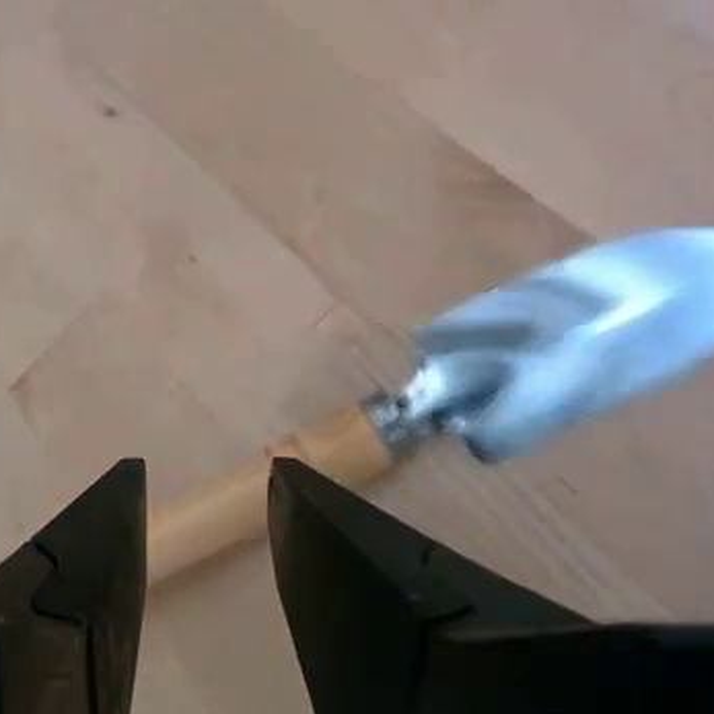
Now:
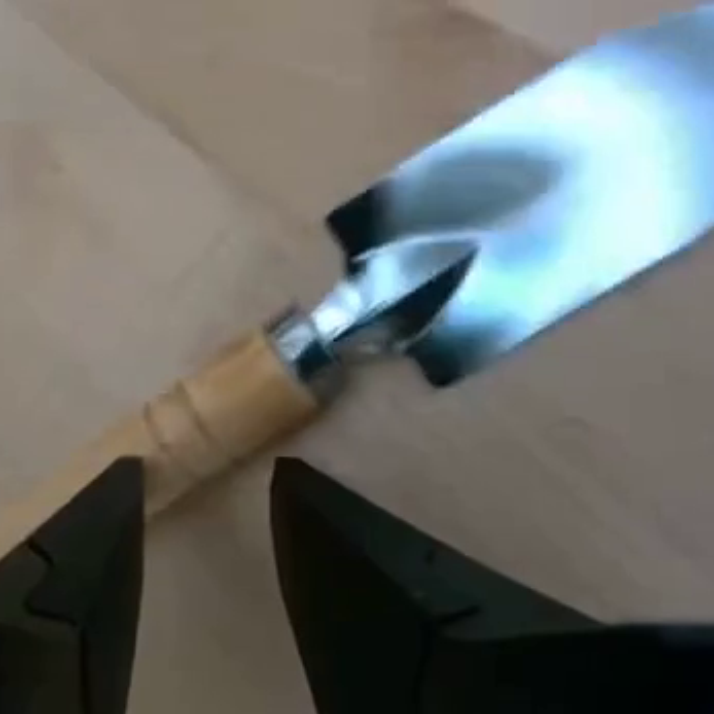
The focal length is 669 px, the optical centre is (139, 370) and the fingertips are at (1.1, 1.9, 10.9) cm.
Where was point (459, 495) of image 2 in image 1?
[492, 539]
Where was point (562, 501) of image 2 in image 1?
[563, 549]
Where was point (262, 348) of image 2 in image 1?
[357, 416]
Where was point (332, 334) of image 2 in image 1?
[410, 413]
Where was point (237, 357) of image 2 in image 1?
[338, 420]
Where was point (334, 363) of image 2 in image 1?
[410, 434]
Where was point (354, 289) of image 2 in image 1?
[429, 382]
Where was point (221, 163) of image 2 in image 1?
[326, 276]
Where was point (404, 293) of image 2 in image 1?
[459, 392]
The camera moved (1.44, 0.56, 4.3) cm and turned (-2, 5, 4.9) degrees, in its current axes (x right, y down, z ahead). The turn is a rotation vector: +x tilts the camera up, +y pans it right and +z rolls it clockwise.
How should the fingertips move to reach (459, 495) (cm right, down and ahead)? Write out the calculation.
Match in image 1: (492, 539)
Lens distortion: small
With the camera's turn undone = (492, 539) rotated by (2, -5, -4.9) degrees = (430, 481)
Shift in x = 430 - 459 = -29 px
Pixels from centre = 430 - 139 = 291 px
Depth = (focal length * move right - pixels from centre * move ahead) / shift = (669 * 1.44 - 291 * 4.3) / (-29) = (963.36 - 1251.3) / (-29) = -287.94 / (-29) = 9.9 cm
Right of the camera = (x - centre x) * depth / focal length = (459 - 139) * 9.9 / 669 = 4.7 cm
Down from the camera = (y - centre y) * depth / focal length = (495 - 370) * 9.9 / 669 = 1.8 cm
From the fingertips = (right, down, depth) - fingertips = (4.7, 1.8, 9.9) - (1.1, 1.9, 10.9) = (3.6, -0.1, -1.0) cm
Is that point where the fingertips would close? maybe
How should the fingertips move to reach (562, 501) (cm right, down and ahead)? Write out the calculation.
Match in image 1: (563, 549)
Lens distortion: small
With the camera's turn undone = (563, 549) rotated by (2, -5, -4.9) degrees = (494, 484)
Shift in x = 494 - 562 = -68 px
Pixels from centre = 494 - 139 = 355 px
Depth = (focal length * move right - pixels from centre * move ahead) / shift = (669 * 1.44 - 355 * 4.3) / (-68) = (963.36 - 1526.5) / (-68) = -563.14 / (-68) = 8.3 cm
Right of the camera = (x - centre x) * depth / focal length = (562 - 139) * 8.3 / 669 = 5.2 cm
Down from the camera = (y - centre y) * depth / focal length = (501 - 370) * 8.3 / 669 = 1.6 cm
From the fingertips = (right, down, depth) - fingertips = (5.2, 1.6, 8.3) - (1.1, 1.9, 10.9) = (4.1, -0.3, -2.6) cm
Is that point where the fingertips would close? maybe
